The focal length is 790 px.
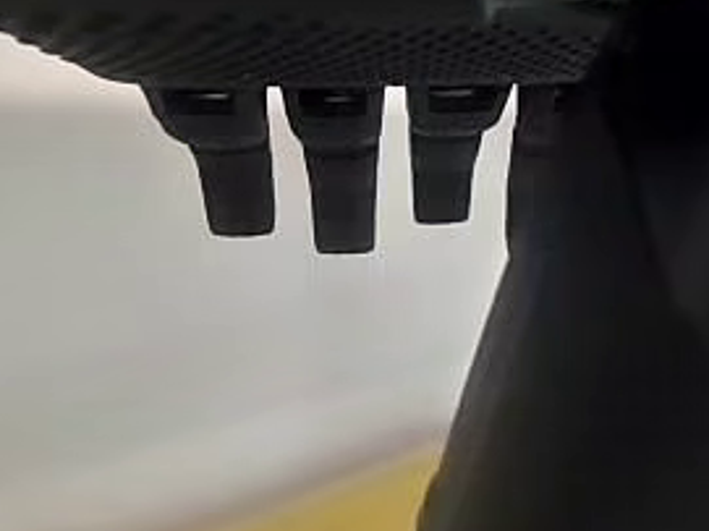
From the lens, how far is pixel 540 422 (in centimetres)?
6.8

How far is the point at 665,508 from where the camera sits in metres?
0.063

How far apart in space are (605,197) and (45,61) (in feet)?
0.814

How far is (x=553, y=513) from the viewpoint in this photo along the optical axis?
0.069 m

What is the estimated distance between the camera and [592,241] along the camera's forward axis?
6.1 cm

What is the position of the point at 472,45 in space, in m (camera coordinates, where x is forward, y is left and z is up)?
(0.075, -0.012, 0.022)

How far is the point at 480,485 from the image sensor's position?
7.6 cm

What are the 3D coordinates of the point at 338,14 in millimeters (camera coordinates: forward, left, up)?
(65, 1, 21)

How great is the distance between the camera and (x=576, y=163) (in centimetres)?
6.2

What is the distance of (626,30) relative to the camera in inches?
2.28

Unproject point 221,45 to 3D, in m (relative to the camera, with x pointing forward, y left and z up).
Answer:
(0.079, 0.013, 0.022)

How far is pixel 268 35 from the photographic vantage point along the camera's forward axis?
0.076 meters

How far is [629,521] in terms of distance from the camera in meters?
0.065
